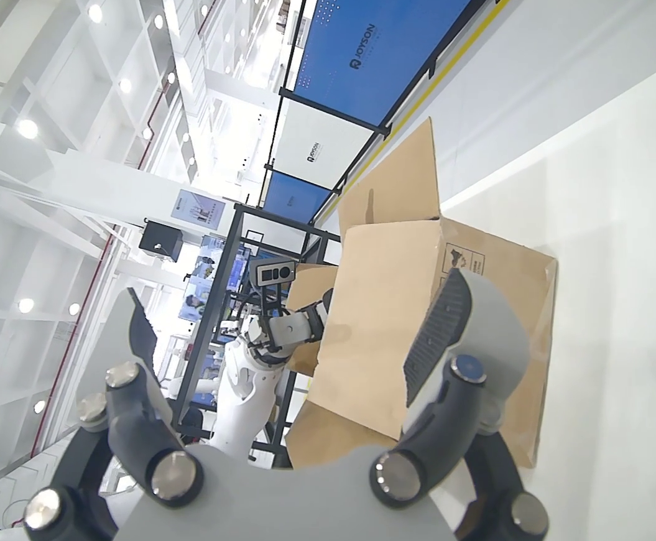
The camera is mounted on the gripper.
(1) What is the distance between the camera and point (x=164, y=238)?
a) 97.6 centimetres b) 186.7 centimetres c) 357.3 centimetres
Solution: c
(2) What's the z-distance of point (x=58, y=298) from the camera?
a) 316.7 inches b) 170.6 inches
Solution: b
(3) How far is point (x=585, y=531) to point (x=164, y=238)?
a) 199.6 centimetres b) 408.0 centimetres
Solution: b
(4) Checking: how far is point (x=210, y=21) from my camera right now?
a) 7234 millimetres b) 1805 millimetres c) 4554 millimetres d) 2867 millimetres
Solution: c
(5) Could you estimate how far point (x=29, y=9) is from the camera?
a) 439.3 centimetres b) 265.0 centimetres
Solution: b
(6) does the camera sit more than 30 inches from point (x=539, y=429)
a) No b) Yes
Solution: a
